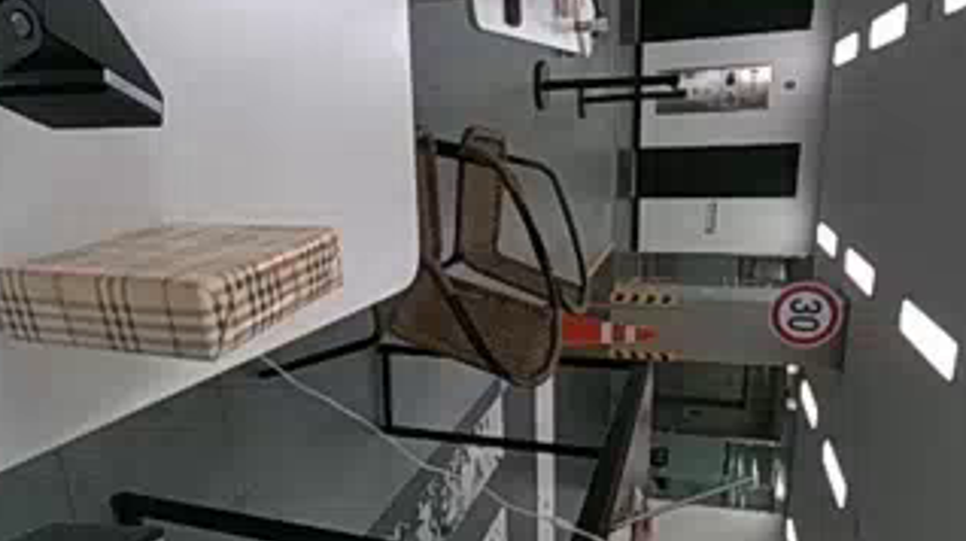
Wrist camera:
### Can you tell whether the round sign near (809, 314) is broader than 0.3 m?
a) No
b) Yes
b

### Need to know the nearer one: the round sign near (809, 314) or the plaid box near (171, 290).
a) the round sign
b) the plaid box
b

